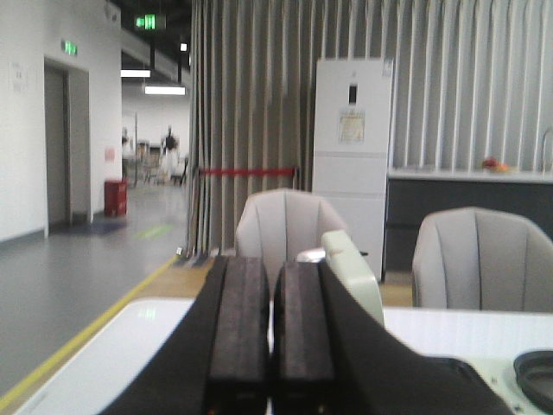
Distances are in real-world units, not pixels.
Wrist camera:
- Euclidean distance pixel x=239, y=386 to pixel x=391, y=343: 2.8 cm
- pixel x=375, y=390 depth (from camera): 6.6 cm
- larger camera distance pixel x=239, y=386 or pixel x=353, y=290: Pixel x=353, y=290
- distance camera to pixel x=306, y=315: 9.3 cm
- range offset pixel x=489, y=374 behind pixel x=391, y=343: 47.7 cm
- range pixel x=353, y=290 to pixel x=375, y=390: 24.1 cm
